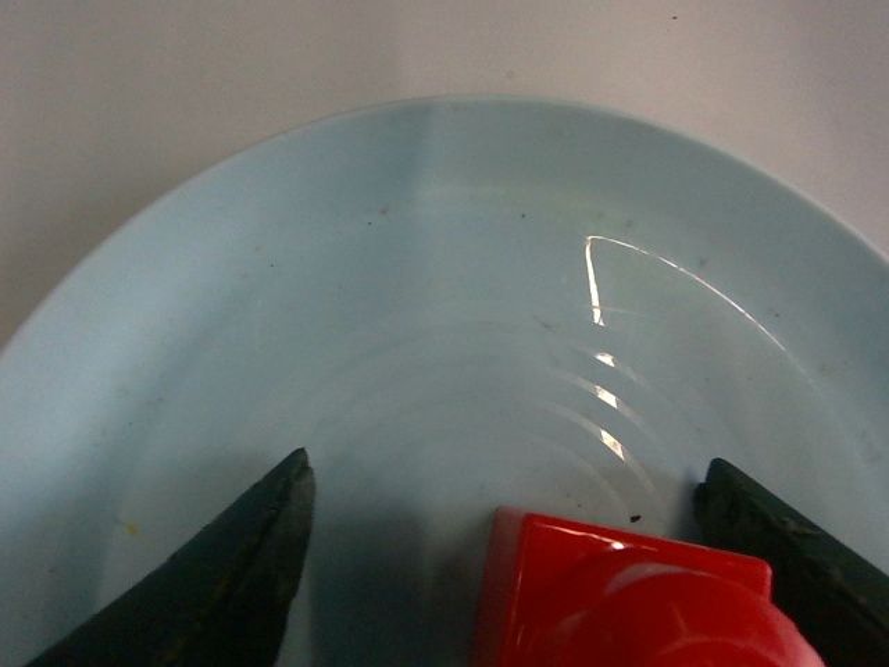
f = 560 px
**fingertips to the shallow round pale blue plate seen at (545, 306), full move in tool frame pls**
0.9 centimetres to the right / 2.0 centimetres up / 2.8 centimetres forward

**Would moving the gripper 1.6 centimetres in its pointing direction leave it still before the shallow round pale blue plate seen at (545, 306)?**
Yes

